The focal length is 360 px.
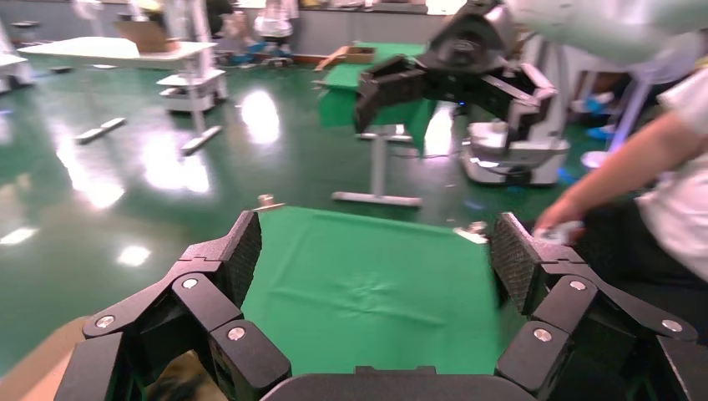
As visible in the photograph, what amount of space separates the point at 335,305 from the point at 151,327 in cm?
62.2

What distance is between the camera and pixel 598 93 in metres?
3.158

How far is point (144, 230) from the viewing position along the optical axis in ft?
6.339

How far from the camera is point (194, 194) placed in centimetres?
224.4

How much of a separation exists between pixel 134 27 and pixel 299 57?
8.925ft

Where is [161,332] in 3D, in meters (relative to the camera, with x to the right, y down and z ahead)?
(-0.052, 0.034, 0.097)

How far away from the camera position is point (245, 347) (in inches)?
3.22

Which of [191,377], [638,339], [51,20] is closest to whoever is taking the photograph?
[638,339]

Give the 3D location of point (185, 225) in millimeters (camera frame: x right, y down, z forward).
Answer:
(-931, 111, 1991)

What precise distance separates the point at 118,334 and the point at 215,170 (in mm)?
2577

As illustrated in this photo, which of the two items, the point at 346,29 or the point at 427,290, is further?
the point at 346,29

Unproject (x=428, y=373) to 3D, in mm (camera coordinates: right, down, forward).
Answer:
(15, 34, 72)

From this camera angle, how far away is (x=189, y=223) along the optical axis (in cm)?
200.1

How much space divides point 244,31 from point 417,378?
210.16 inches

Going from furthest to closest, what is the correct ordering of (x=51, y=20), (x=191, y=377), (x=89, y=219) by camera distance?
1. (x=51, y=20)
2. (x=89, y=219)
3. (x=191, y=377)

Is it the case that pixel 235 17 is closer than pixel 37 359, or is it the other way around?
pixel 37 359

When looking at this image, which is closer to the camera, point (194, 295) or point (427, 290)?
point (194, 295)

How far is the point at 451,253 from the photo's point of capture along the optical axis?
828 mm

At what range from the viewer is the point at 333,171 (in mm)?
2532

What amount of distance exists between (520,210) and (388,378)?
2.267m

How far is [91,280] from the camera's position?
5.345 feet

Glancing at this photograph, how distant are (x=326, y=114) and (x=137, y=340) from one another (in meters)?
1.492

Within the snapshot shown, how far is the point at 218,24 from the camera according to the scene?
4579 mm
